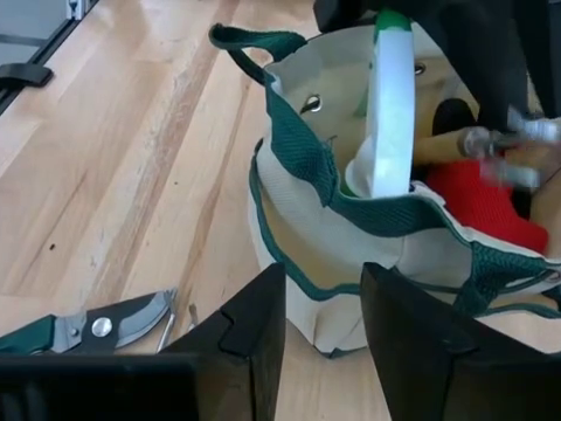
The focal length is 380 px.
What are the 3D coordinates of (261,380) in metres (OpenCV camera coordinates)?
(-0.003, 0.030, 0.066)

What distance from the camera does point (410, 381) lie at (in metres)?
0.072

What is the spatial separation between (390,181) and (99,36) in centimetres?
45.7

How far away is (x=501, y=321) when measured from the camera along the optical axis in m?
0.252

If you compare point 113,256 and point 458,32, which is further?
point 113,256

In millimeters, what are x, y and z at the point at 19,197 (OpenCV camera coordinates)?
(-214, -11, 310)

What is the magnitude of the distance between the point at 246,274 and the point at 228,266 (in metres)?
0.015

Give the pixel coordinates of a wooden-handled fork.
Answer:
(445, 147)

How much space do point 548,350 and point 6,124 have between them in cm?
48.3

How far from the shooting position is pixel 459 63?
144 millimetres

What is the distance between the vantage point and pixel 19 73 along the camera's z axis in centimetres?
39.4

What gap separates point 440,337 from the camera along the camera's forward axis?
6.3 cm

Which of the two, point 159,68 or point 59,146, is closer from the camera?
point 59,146

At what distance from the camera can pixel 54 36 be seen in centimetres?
45.1

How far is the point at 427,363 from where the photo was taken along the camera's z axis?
66mm

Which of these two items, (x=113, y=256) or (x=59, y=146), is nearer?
(x=113, y=256)

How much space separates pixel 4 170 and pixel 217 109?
0.195 m

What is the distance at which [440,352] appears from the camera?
0.199ft
